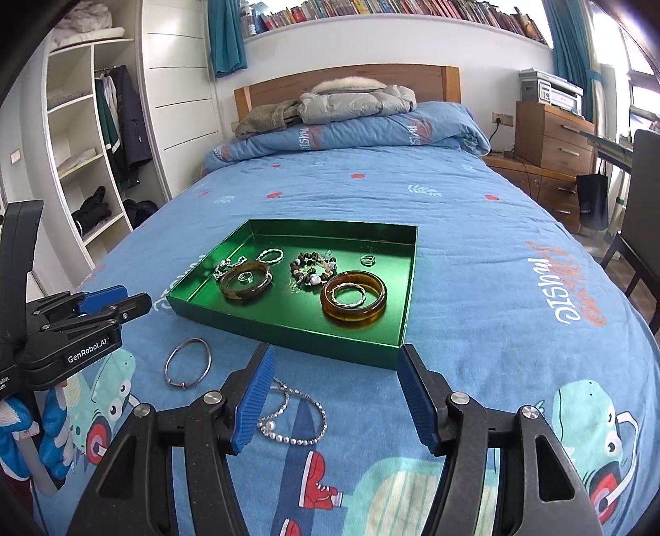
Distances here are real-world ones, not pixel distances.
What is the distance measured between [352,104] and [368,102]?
0.082 meters

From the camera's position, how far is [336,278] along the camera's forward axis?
1.014 feet

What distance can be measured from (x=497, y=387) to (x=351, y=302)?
184 millimetres

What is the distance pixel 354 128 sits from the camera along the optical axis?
1.090m

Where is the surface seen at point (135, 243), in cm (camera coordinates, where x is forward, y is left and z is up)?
(58.3, 60.6, 11.3)

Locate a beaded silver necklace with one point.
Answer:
(293, 416)

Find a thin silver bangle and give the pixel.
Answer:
(187, 363)

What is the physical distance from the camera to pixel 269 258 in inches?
15.26

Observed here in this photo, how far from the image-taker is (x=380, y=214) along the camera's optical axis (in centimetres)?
48.8

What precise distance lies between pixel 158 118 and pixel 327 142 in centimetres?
108.7

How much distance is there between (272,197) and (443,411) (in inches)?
25.88

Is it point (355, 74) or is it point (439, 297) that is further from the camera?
point (355, 74)

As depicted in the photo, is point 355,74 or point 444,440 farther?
point 355,74

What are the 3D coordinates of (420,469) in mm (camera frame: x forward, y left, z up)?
(146, -63, -142)

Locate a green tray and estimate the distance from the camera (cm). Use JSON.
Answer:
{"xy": [288, 329], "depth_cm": 22.9}

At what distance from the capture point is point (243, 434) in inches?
2.65

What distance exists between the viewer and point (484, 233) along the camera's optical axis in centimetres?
39.4

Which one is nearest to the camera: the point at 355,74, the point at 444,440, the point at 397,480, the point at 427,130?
the point at 444,440

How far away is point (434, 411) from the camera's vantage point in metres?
0.070

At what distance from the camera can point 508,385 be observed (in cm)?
18.1
